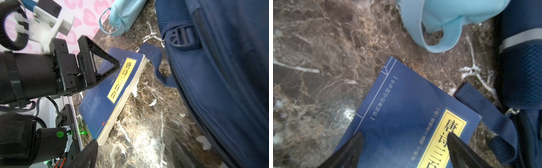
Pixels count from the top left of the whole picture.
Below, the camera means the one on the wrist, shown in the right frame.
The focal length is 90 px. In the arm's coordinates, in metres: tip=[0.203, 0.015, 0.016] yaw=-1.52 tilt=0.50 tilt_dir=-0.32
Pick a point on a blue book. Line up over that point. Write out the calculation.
Blue book: at (401, 109)
Spot straight below the gripper: (401, 133)
Error right in the image ~ 0.000 m
Error up in the image ~ 0.024 m
Image right, in the arm's axes = (cos(yaw), sin(yaw)) = (cos(-1.52), sin(-1.52)) = (0.051, -0.999)
Image up, in the arm's axes = (-sin(yaw), cos(yaw)) = (0.999, 0.051)
Move = error right * image right + error up * image up = 0.000 * (0.051, -0.999) + 0.024 * (0.999, 0.051) = (0.024, 0.001) m
Goal = tip + move = (0.203, 0.015) + (0.024, 0.001) = (0.227, 0.016) m
Distance to move = sqrt(0.024**2 + 0.001**2) = 0.024 m
Lined up before the move (within 0.02 m)? 0.024 >= 0.02, so no
